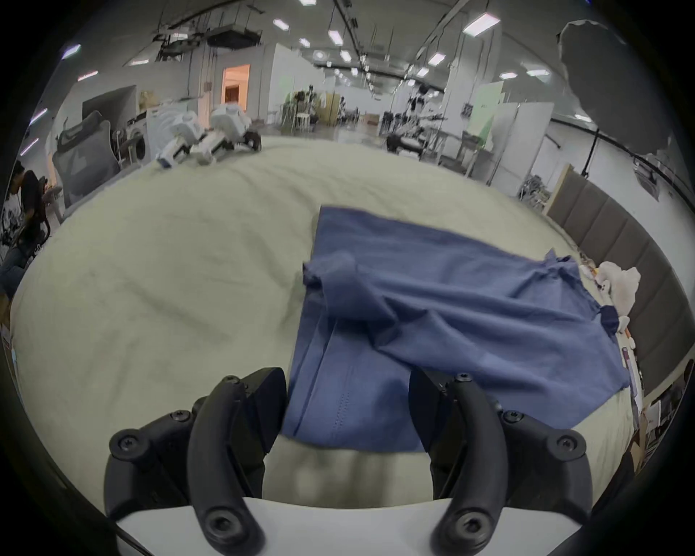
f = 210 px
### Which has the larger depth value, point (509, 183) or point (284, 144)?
Point (509, 183)

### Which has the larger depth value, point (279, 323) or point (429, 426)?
Point (279, 323)

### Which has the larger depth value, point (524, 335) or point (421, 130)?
Point (421, 130)

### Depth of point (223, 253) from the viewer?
18.0cm

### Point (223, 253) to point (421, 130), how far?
432.0cm

